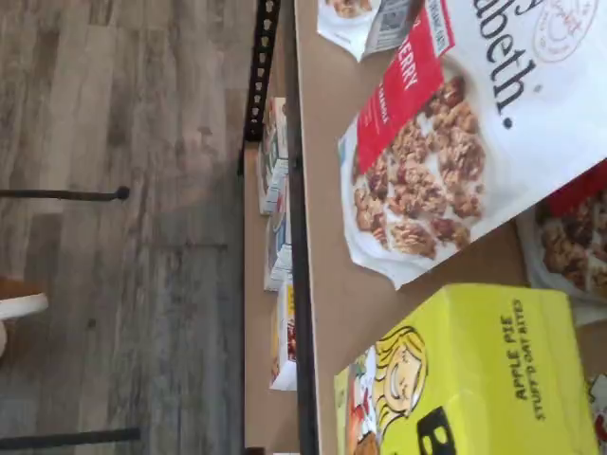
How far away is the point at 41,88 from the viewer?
124.9 centimetres

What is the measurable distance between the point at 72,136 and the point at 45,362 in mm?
478

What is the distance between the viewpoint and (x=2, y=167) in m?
1.15

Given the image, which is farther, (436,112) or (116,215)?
(116,215)

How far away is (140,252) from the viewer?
3.656 ft

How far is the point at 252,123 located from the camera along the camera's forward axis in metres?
1.12

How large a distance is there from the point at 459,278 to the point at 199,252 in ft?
2.69

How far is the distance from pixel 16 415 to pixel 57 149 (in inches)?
21.01

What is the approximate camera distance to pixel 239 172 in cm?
121.8

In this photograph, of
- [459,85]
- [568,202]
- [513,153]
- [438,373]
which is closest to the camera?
[438,373]

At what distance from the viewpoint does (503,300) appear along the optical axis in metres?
0.20

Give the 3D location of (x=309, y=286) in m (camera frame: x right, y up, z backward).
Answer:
(-0.001, -0.031, -0.365)

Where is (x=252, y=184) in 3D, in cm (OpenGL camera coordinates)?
(-11.7, 10.7, -113.6)

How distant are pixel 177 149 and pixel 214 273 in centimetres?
30.2

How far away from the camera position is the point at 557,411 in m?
0.19

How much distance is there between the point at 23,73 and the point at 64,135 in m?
0.19

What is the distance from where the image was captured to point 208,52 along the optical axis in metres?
1.37

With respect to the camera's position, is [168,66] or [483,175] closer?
[483,175]

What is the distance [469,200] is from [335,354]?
12.7 centimetres

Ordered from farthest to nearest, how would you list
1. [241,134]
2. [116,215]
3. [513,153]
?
[241,134]
[116,215]
[513,153]

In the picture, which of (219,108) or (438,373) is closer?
(438,373)

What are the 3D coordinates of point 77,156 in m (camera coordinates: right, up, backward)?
(-0.483, 0.167, -1.187)

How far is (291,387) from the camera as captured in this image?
0.95 m
